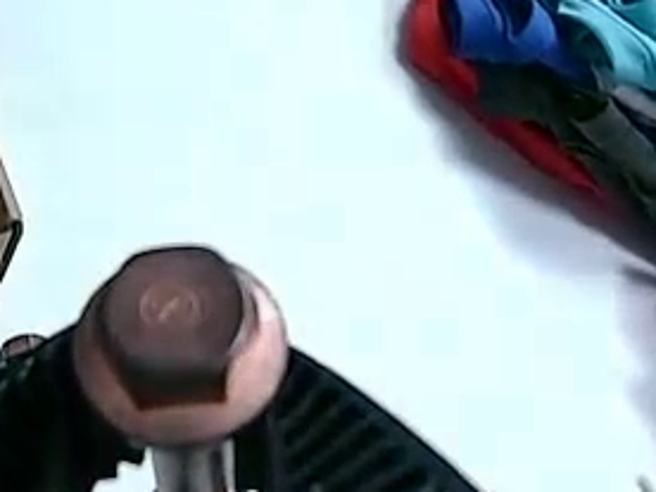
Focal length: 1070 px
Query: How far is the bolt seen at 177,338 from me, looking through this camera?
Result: 107 millimetres
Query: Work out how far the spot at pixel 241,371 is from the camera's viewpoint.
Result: 107 millimetres
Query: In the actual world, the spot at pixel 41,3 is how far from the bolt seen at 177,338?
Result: 393 millimetres
